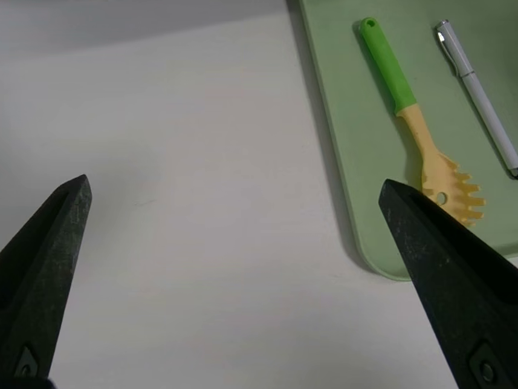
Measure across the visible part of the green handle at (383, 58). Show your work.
Actual size ≈ 7.8 cm
Edge pixels: (365, 18), (406, 106)
Size in pixels = √((406 - 365)² + (106 - 18)²) = 97 px
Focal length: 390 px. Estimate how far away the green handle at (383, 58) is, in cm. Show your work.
Distance = focal length × actual size / size in pixels = 390 × 7.8 / 97 = 31.4 cm
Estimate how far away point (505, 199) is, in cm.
30.2
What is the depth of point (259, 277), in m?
0.291
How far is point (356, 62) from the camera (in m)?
0.308
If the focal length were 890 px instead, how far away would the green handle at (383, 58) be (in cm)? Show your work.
Distance = focal length × actual size / size in pixels = 890 × 7.8 / 97 = 71.6 cm
